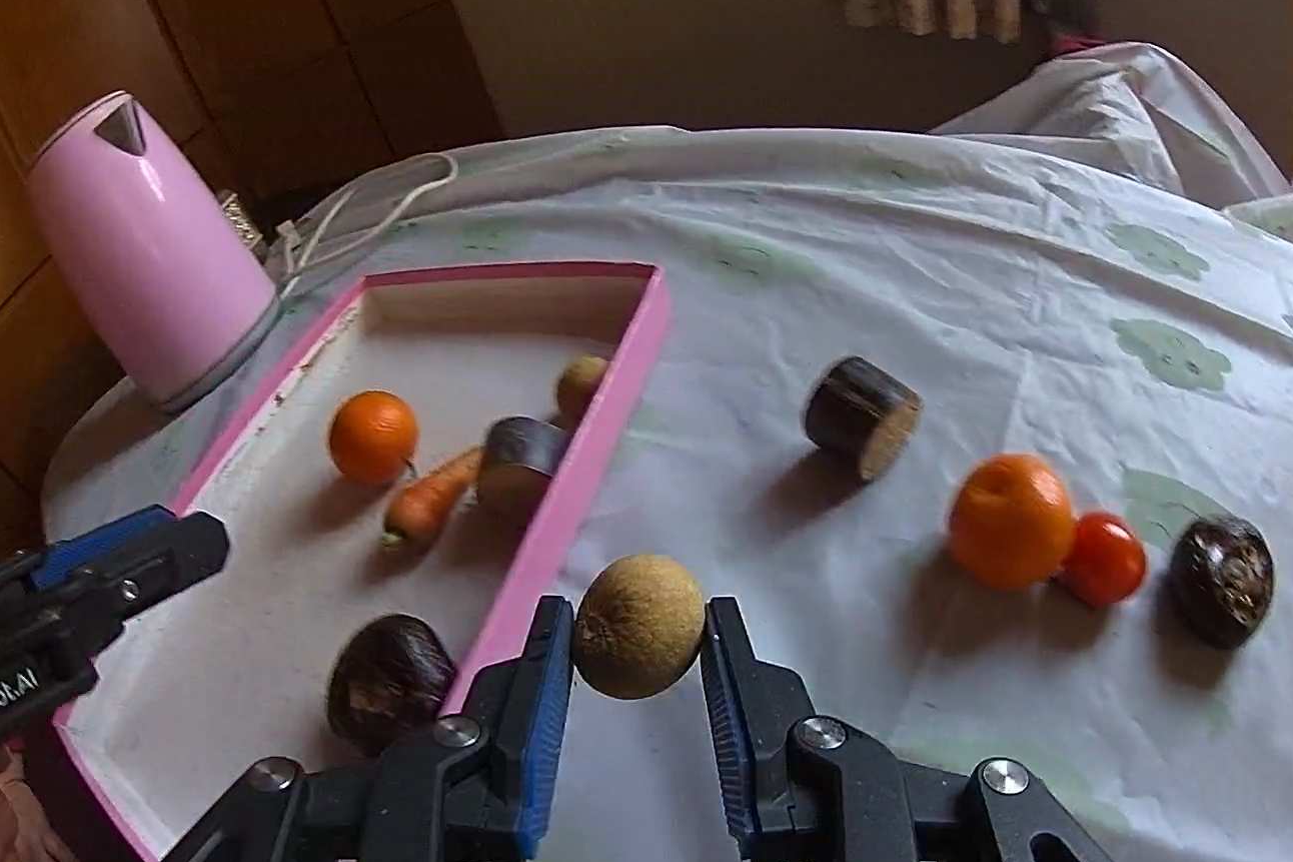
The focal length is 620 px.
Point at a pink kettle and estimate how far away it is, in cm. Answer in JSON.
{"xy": [168, 284], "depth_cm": 32.9}
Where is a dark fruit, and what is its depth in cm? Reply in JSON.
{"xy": [390, 682], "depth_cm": 15.3}
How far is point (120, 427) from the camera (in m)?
0.402
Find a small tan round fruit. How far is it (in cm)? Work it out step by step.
Position in the image: (640, 614)
Opposite edges: (630, 698), (648, 554)
Apparent size = sqrt((648 - 630)^2 + (698 - 554)^2) = 145 px
Physical size: about 2.8 cm
Distance from the camera = focal length * physical size / apparent size = 620 * 2.8 / 145 = 12.0 cm
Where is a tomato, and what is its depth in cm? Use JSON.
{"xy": [1102, 569], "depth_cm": 13.8}
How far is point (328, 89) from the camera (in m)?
1.117
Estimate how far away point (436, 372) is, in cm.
29.0
